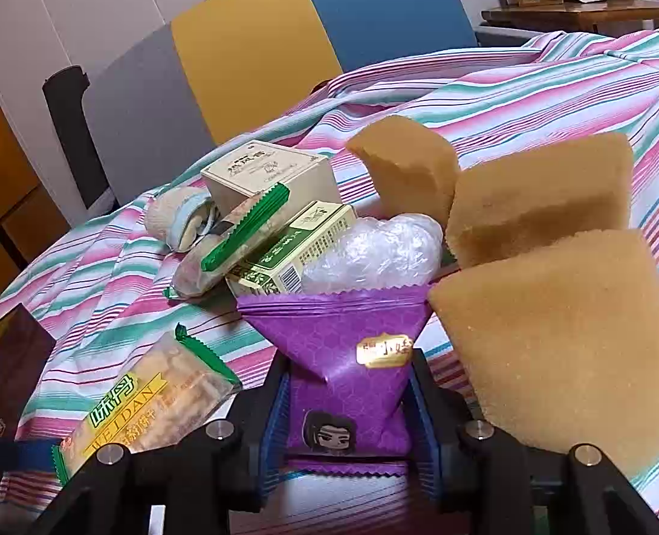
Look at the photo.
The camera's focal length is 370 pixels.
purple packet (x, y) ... 341,364
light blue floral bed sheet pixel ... not found
